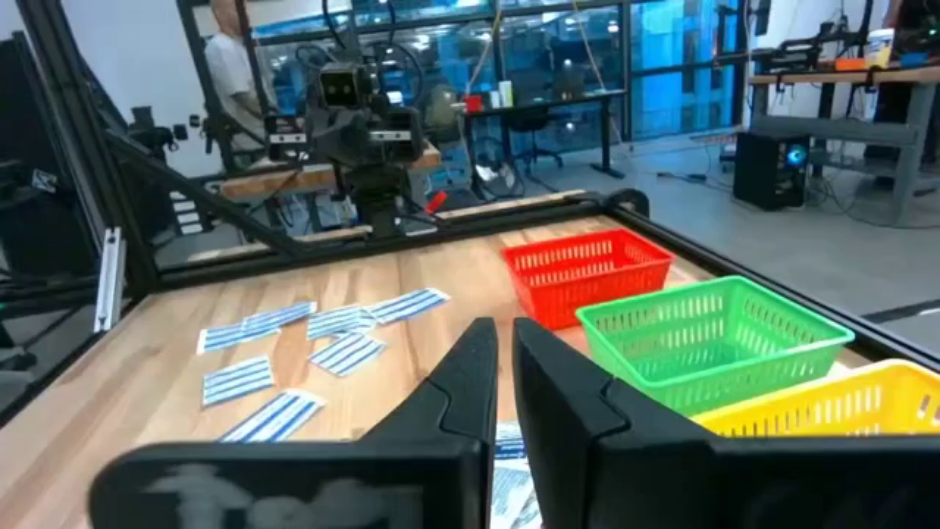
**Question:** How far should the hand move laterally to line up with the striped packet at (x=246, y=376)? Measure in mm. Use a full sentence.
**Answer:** The side-to-side move that centers the gripper on the striped packet at (x=246, y=376) is 224 millimetres to the left.

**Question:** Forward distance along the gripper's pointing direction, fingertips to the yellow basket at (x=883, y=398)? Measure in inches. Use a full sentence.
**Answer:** In the pointing direction, the distance still to close between the jaws and the yellow basket at (x=883, y=398) is 5.6 inches.

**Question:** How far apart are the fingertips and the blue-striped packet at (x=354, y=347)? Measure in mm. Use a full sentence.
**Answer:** The blue-striped packet at (x=354, y=347) is located 409 millimetres from the end effector's fingertips.

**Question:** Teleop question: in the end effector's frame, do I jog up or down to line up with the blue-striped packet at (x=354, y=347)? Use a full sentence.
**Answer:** For pointing at the blue-striped packet at (x=354, y=347), the required vertical shift in gripper coordinates is down.

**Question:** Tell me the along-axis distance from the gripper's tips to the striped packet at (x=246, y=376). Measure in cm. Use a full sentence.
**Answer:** The forward offset of the striped packet at (x=246, y=376) from the gripper's fingertips along the gripper's axis is 29.7 centimetres.

